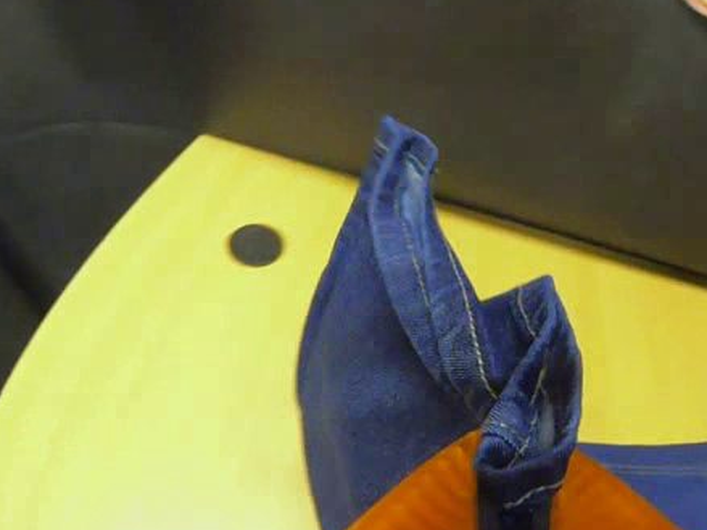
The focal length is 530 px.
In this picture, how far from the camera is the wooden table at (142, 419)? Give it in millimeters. 378 mm.
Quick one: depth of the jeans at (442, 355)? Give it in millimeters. 154 mm.
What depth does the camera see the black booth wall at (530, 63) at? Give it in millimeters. 349 mm.
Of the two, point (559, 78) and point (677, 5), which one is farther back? Point (559, 78).
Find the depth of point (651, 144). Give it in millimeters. 367 mm.
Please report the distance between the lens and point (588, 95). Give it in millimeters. 353 mm.
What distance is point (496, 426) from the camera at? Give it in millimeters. 126 mm.
